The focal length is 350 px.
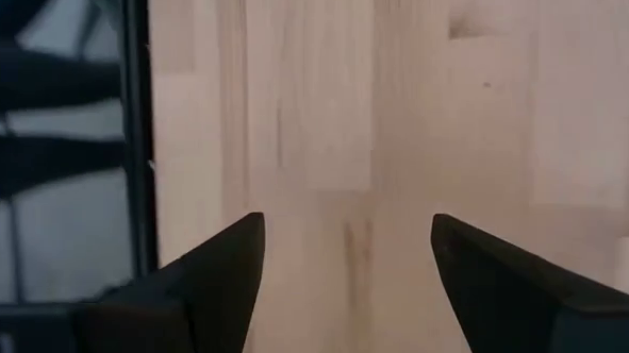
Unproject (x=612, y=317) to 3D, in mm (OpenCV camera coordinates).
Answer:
(44, 21, 50)

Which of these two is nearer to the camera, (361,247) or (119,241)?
(361,247)

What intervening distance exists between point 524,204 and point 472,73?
0.083m

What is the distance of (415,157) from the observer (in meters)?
0.219

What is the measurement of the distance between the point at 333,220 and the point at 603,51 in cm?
18.2

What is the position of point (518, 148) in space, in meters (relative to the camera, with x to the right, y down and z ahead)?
(0.119, -0.016, 0.198)

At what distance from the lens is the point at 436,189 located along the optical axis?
0.216 meters

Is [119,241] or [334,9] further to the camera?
[119,241]

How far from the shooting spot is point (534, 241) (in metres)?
0.199

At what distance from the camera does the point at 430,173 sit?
0.710ft

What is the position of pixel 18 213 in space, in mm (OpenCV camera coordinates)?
(-308, 38, 366)

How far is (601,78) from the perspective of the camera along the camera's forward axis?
18.0cm

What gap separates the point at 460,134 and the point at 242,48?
0.539 feet

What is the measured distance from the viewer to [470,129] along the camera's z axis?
206mm

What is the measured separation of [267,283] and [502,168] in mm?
182

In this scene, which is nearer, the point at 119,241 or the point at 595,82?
the point at 595,82

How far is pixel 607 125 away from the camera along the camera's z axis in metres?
0.182

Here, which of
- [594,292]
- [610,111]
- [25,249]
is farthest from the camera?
[25,249]

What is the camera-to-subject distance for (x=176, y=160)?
28.8 cm

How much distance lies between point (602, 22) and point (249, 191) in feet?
0.783

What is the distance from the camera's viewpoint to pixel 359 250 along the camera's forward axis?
238 millimetres

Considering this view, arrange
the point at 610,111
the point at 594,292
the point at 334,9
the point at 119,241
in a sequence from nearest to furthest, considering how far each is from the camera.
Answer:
the point at 594,292, the point at 610,111, the point at 334,9, the point at 119,241
